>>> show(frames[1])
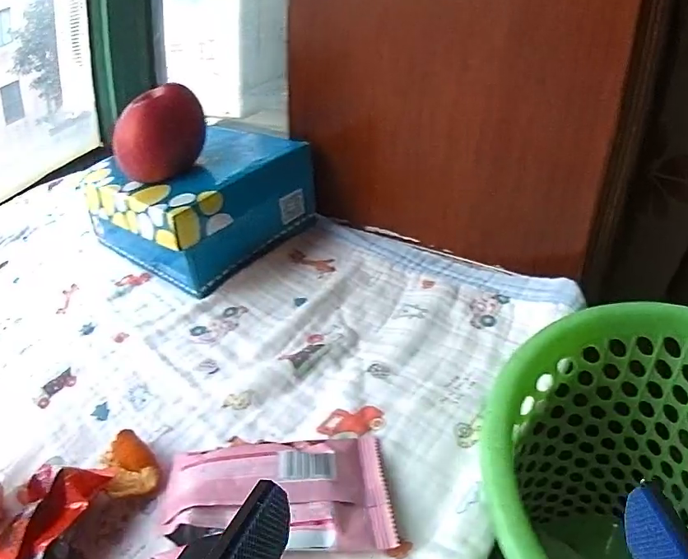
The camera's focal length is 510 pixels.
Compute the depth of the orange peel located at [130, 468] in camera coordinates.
Approximately 265 mm.
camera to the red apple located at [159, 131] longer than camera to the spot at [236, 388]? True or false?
True
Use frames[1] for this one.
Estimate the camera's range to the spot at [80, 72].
Looks like 711 mm.
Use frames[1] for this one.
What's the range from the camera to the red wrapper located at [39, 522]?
Maybe 223 mm.
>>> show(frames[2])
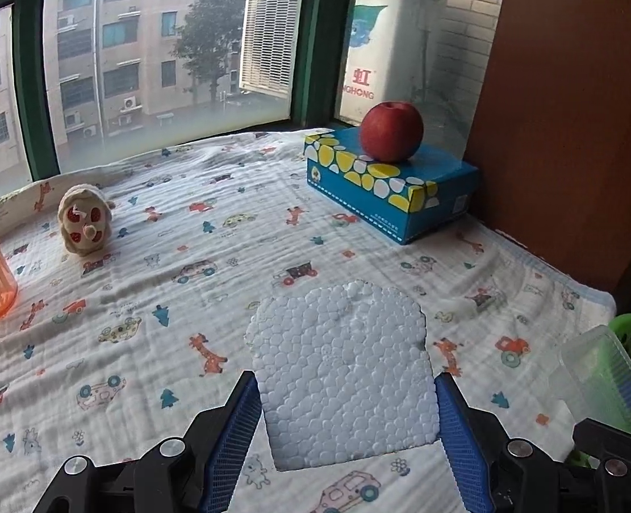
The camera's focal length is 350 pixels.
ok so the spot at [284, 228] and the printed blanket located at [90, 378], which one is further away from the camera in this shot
My answer is the spot at [284, 228].
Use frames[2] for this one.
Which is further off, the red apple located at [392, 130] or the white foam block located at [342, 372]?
Looks like the red apple.
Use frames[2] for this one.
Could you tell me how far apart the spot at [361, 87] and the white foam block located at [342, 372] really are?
Straight line: 1051 mm.
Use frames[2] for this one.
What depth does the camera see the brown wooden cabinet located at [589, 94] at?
Roughly 303 mm from the viewpoint.
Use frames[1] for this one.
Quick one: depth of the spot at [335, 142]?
Close to 463 mm.
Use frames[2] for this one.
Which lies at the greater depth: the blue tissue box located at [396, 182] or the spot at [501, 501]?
The blue tissue box located at [396, 182] is further away.
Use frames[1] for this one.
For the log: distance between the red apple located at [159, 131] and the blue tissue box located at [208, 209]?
About 88 mm apart.
